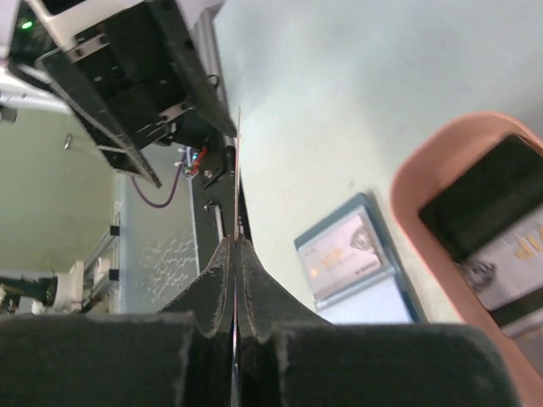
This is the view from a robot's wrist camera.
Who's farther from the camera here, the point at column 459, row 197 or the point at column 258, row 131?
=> point at column 258, row 131
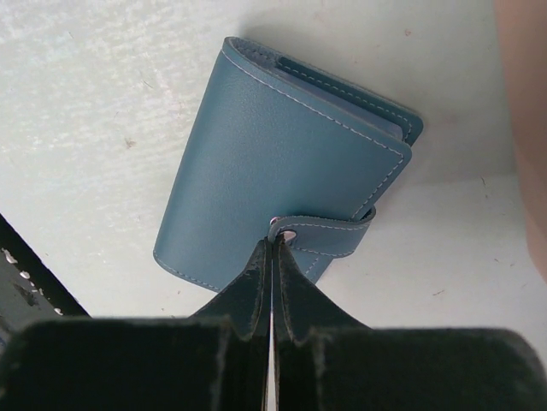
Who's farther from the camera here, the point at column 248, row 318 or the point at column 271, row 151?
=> point at column 271, row 151
